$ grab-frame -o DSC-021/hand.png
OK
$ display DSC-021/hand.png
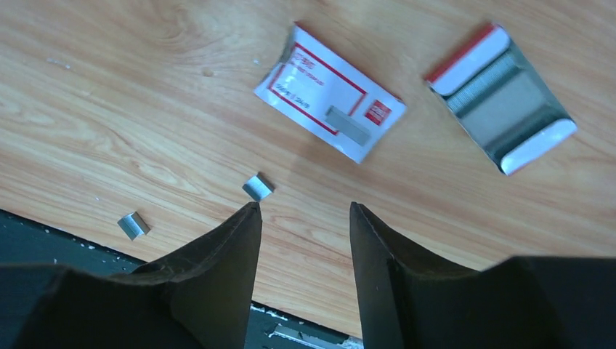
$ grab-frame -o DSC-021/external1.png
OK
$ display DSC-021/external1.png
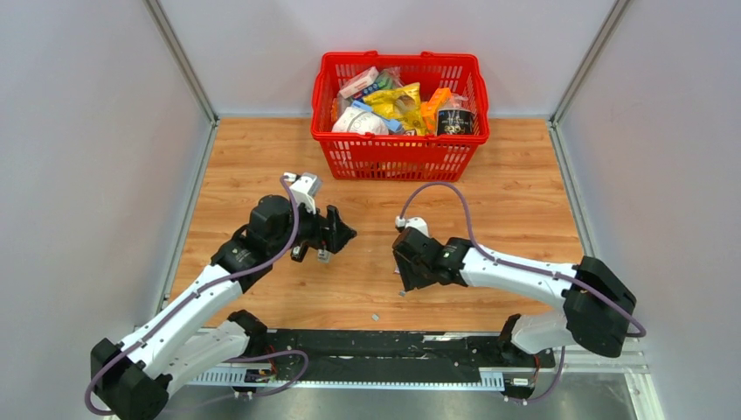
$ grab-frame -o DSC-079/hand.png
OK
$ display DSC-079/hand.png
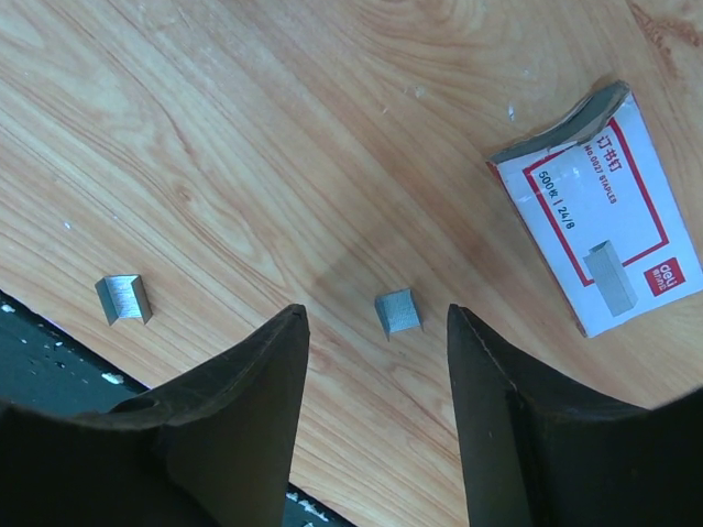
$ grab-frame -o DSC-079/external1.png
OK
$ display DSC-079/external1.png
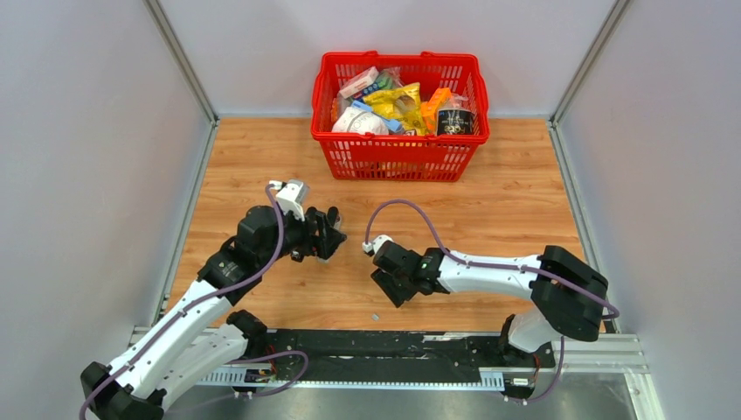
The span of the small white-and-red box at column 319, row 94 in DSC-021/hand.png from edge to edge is 0.04 m.
